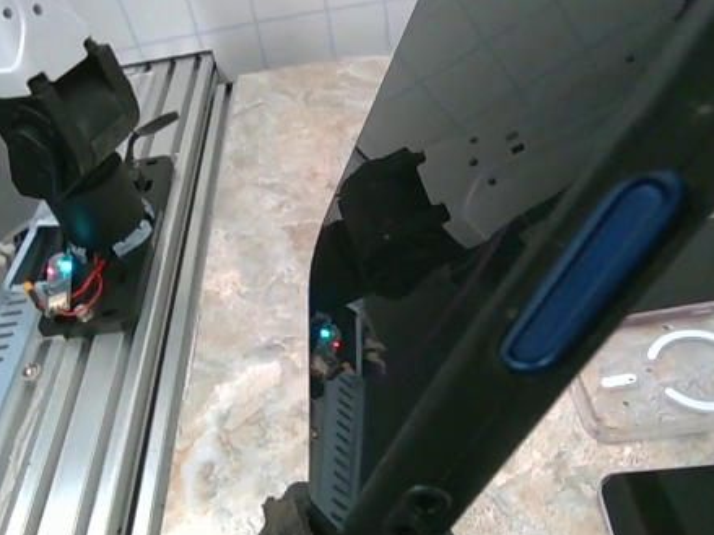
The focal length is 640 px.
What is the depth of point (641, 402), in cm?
33.8
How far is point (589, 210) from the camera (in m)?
0.05
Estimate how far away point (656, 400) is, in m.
0.34
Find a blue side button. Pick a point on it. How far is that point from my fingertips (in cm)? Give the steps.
Where the fingertips would meet: pixel (356, 516), depth: about 9.5 cm
Blue side button: pixel (596, 269), depth: about 4.9 cm
Ahead = object depth - fingertip depth = 4.9 - 9.5 = -4.6 cm
Right of the fingertips: about 1.7 cm
Down from the fingertips: about -3.6 cm
Distance = sqrt(ahead^2 + right^2 + down^2) = sqrt((-4.6)^2 + 1.7^2 + (-3.6)^2) = 6.1 cm
